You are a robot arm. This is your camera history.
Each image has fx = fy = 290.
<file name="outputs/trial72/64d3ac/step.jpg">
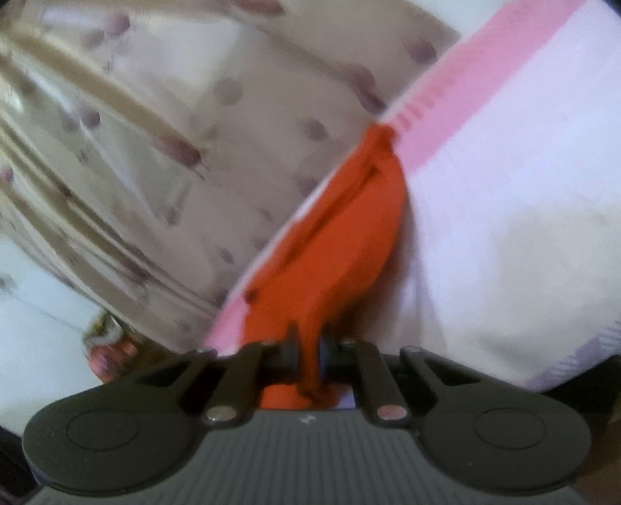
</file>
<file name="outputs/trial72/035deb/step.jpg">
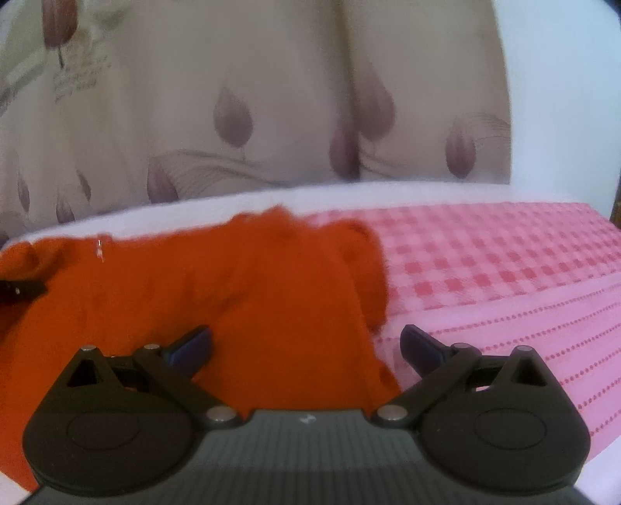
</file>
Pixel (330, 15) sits 11.0 inches from the camera.
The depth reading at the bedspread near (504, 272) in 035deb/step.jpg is 7.8 inches.
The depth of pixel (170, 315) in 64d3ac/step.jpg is 45.1 inches.
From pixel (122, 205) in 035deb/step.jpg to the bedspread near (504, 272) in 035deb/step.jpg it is 20.2 inches.
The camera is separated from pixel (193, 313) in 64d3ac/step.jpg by 40.4 inches.
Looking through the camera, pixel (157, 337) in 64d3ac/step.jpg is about 45.7 inches away.
